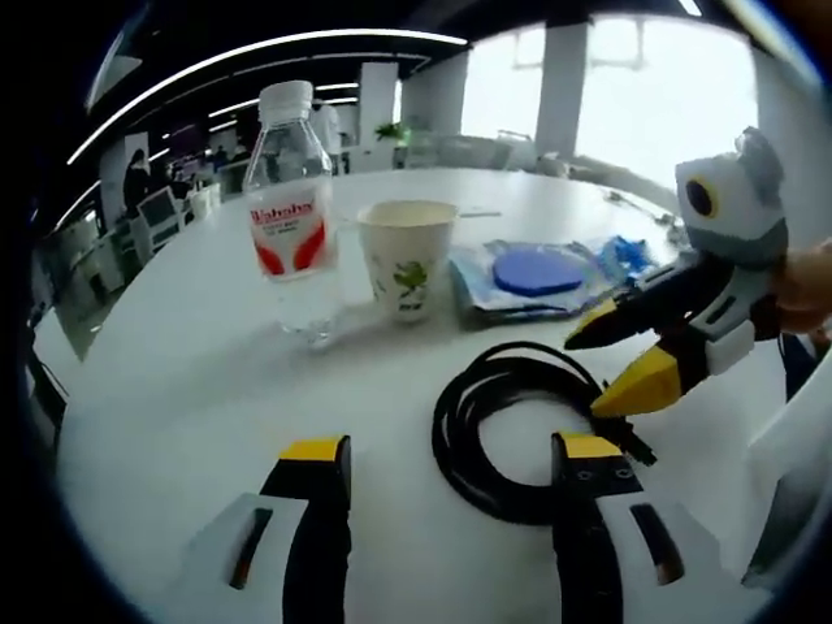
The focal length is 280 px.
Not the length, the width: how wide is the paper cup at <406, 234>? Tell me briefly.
5.6 cm
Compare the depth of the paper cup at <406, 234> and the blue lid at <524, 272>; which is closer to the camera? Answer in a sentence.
It's the paper cup.
